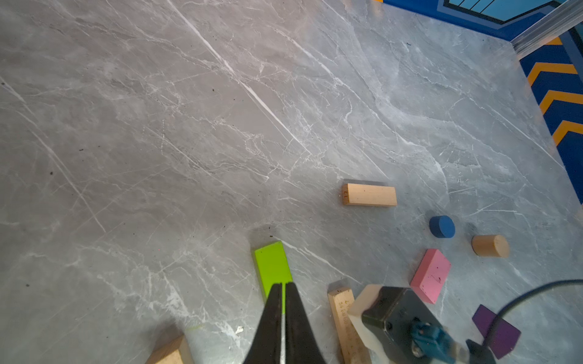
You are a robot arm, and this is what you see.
| pixel (120, 82) or the lime-green bar near (273, 268) farther away | pixel (120, 82) |
| pixel (435, 328) camera range | 4.6 inches |
| lens-to-pixel (323, 56) distance | 13.2 inches |
| depth reading for pixel (78, 170) | 8.0 inches |
